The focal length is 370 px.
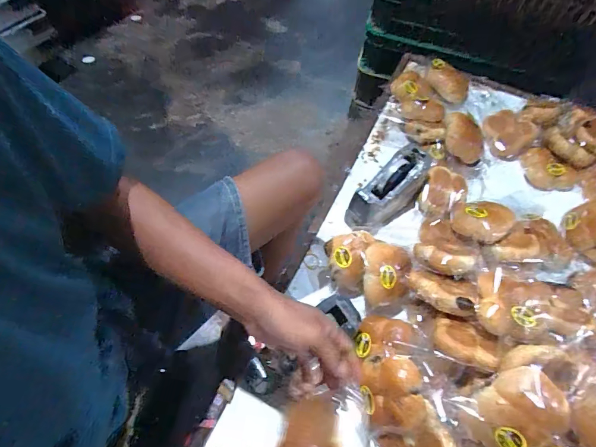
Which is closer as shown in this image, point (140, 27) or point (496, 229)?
point (496, 229)

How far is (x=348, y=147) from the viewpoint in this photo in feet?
3.664

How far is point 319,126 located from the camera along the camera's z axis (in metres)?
1.218

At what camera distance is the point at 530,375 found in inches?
18.17

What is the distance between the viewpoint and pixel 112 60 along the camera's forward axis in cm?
129.7

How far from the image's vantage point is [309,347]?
39.3 cm

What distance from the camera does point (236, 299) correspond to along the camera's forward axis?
405 mm

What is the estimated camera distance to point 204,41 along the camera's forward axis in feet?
4.503

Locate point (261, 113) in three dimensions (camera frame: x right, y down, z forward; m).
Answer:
(-0.126, -0.377, 1.253)

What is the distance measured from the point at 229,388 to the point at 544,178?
81.1cm

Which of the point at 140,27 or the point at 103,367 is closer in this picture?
the point at 103,367

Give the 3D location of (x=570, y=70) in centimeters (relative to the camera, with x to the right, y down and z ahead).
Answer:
(98.3, -55.3, 132.6)

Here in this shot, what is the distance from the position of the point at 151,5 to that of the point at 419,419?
1.662 m

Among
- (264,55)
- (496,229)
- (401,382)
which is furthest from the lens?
(264,55)

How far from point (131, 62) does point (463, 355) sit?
136.7 cm

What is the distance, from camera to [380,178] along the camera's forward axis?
0.770m

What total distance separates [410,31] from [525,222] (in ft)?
2.070

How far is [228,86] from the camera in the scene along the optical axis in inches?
51.29

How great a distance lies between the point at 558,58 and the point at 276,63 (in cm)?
95.9

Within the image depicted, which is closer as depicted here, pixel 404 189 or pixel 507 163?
pixel 404 189

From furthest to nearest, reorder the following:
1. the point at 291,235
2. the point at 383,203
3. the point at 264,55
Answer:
1. the point at 264,55
2. the point at 383,203
3. the point at 291,235

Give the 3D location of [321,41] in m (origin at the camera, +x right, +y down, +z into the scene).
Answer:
(0.093, -0.715, 1.440)

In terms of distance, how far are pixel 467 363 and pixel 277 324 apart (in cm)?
33.1
